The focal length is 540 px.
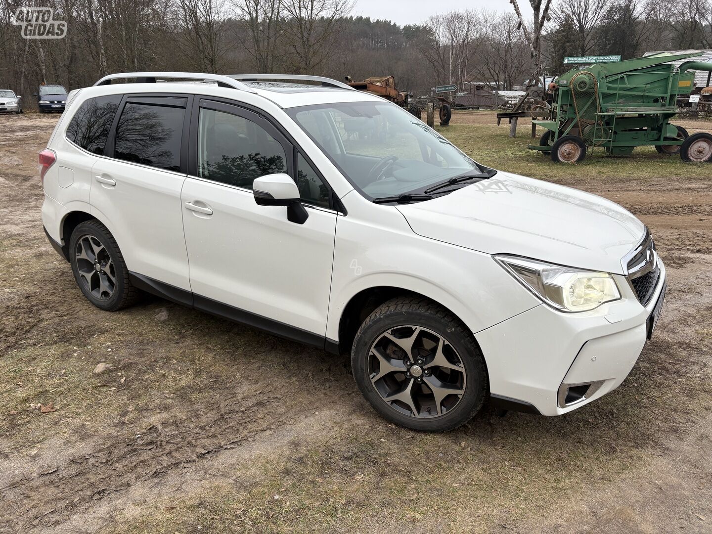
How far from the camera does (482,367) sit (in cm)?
273

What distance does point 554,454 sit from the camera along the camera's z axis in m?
2.91

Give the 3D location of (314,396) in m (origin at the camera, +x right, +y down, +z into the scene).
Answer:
(-0.27, 0.83, 3.47)

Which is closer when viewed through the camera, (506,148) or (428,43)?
(506,148)

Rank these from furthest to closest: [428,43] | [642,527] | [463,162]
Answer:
[428,43] → [463,162] → [642,527]

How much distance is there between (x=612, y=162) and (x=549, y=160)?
1.42 meters

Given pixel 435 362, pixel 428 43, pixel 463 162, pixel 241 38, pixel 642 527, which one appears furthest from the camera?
pixel 428 43

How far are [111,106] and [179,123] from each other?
0.89m

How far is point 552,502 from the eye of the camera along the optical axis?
2.55m

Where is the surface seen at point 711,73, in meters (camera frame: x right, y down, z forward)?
(24.70, -13.43, 37.81)

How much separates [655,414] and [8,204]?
9.72 metres

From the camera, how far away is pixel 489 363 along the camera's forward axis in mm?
2689

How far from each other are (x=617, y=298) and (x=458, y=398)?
0.94 meters

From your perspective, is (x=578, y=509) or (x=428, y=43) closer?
(x=578, y=509)

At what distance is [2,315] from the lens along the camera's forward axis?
4.60 metres

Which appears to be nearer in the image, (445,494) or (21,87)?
(445,494)

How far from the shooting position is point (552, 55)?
54.8 metres

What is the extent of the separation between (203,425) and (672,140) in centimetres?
1350

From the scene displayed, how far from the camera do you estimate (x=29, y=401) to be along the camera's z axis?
11.1 ft

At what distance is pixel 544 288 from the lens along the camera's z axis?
253cm

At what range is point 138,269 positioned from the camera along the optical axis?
415 cm

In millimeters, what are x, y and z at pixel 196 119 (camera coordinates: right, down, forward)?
(-1086, -999, 3693)

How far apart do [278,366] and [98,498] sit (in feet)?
4.88
